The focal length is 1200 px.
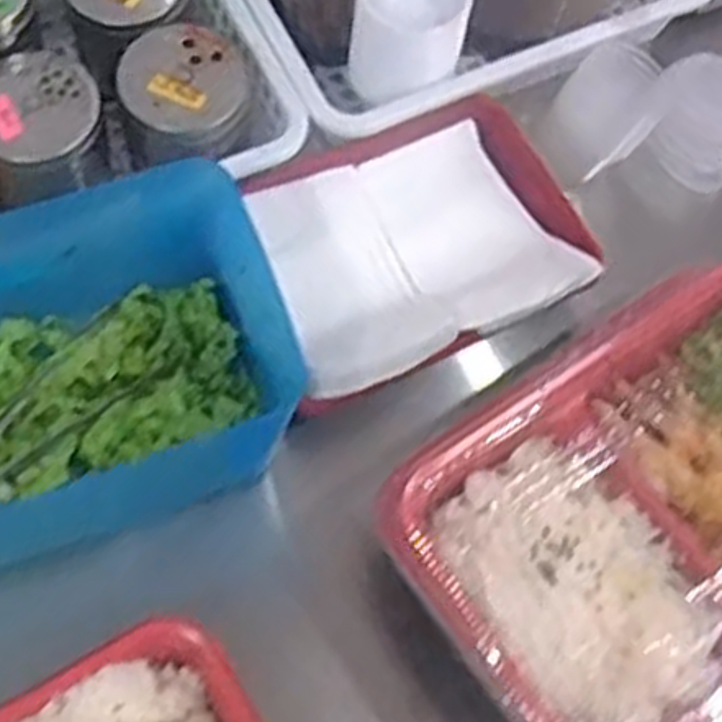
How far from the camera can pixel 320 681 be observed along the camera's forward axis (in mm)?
532

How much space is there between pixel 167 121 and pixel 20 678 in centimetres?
27.0

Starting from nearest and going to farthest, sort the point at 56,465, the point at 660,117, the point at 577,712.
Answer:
the point at 577,712 → the point at 56,465 → the point at 660,117

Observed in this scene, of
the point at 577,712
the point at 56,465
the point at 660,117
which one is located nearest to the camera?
the point at 577,712

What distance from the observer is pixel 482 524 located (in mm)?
488

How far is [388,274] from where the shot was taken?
59.4cm

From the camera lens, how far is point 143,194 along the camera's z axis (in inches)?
20.40

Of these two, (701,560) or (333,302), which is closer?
(701,560)

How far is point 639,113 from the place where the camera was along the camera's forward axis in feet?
2.10

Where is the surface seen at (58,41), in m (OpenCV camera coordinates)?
(-0.165, -0.174, 0.637)

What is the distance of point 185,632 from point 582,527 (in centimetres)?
16.7

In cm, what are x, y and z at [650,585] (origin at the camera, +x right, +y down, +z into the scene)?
(11.5, 8.9, 48.7)

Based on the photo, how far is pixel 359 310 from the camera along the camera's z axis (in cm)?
57.5

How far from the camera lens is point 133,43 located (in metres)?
0.57

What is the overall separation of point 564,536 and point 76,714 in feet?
0.68

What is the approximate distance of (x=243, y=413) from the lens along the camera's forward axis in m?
0.56

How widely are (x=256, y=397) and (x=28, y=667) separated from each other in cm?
16.5

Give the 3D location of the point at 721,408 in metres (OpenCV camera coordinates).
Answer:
(0.156, 0.020, 0.526)

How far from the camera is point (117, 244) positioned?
0.55m

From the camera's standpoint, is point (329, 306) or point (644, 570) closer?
point (644, 570)

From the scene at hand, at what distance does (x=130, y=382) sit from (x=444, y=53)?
0.23m

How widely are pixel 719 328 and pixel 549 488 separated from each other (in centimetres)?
11.6

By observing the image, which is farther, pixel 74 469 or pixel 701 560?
pixel 74 469
